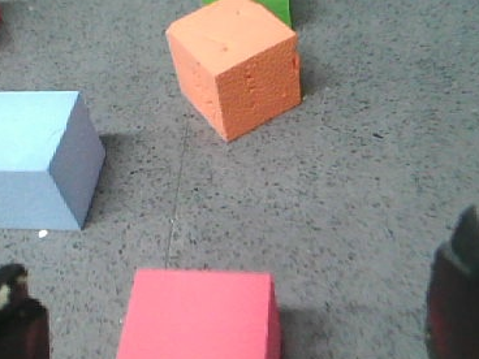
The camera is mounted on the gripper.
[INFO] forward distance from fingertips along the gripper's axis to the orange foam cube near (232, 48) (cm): 27.9
